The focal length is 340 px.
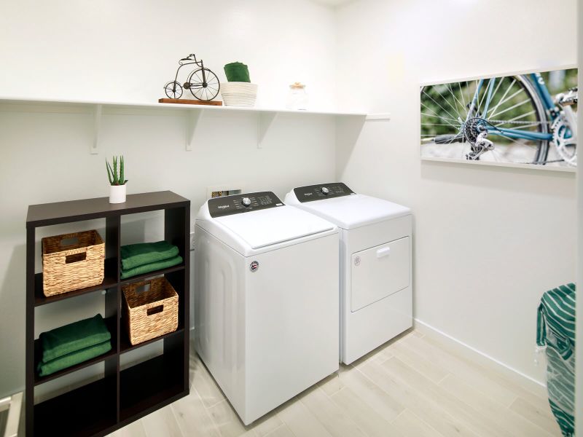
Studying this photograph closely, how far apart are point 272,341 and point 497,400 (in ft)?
4.06

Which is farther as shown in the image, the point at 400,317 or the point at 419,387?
the point at 400,317

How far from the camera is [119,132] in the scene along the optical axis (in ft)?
6.15

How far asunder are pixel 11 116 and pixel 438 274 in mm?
2523

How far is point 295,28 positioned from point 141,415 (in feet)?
8.64

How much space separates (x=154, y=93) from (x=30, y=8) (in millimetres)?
625

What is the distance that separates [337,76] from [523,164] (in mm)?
1613

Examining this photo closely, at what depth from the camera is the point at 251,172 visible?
7.93 ft

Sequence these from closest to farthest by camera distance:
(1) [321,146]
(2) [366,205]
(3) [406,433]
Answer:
(3) [406,433]
(2) [366,205]
(1) [321,146]

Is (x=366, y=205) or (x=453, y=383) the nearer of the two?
(x=453, y=383)

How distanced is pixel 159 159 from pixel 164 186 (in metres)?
0.16

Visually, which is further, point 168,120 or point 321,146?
point 321,146

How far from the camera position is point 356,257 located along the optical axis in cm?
198

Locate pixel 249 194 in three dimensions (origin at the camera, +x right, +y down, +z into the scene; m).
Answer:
(-0.26, -0.15, 2.15)

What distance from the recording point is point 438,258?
2.25 meters

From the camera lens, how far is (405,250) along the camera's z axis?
7.48 ft

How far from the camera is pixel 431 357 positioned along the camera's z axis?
2156 millimetres

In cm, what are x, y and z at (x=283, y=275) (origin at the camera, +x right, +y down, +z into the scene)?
(-4, 28, 167)

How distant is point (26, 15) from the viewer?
1.59 meters

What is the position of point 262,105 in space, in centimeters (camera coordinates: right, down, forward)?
(-20, -80, 242)

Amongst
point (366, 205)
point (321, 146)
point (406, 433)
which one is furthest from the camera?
point (321, 146)

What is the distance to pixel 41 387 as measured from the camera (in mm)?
1806

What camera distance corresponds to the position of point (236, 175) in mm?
2344
